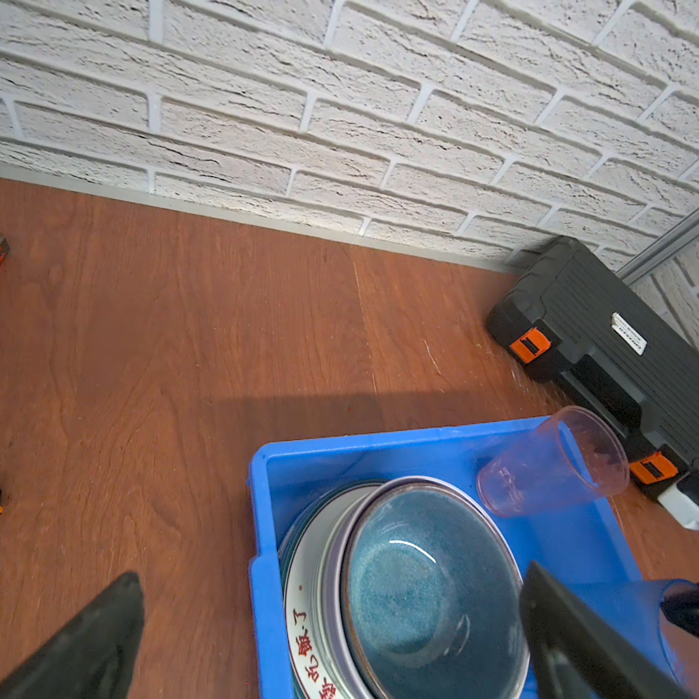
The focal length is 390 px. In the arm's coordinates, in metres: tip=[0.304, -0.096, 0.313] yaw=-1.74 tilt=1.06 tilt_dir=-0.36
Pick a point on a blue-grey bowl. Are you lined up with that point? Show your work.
Blue-grey bowl: pixel (431, 581)
Going straight down, the gripper lands at: (215, 620)
Error right in the picture ~ 0.164 m
Error up in the picture ~ 0.025 m
Picture right, in the arm's axes = (cos(yaw), sin(yaw)) = (cos(-1.74), sin(-1.74)) = (-0.168, -0.986)
Picture up, in the arm's axes = (-sin(yaw), cos(yaw)) = (0.986, -0.168)
Move = error right * picture right + error up * picture up = 0.164 * (-0.168, -0.986) + 0.025 * (0.986, -0.168) = (-0.003, -0.166) m
Target = tip + move = (0.304, -0.096) + (-0.003, -0.166) = (0.301, -0.262) m
Distance to move = sqrt((-0.003)**2 + (-0.166)**2) = 0.166 m
Lined up (within 0.02 m)? 0.166 >= 0.02, so no
